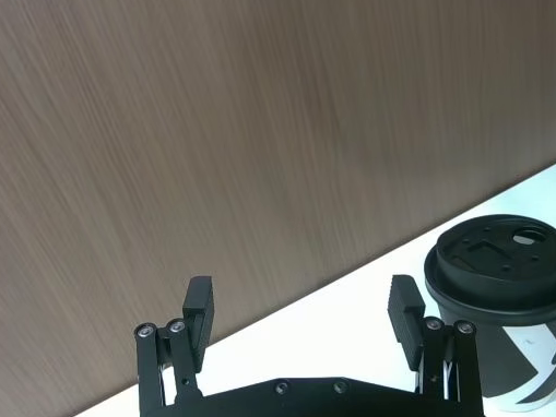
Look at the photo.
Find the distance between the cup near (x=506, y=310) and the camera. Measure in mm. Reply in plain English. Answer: I'd say 224 mm.
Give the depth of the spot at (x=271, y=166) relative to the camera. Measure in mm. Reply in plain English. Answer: Roughly 378 mm from the viewpoint.
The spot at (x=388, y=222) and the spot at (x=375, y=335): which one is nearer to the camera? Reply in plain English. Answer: The spot at (x=375, y=335), I think.
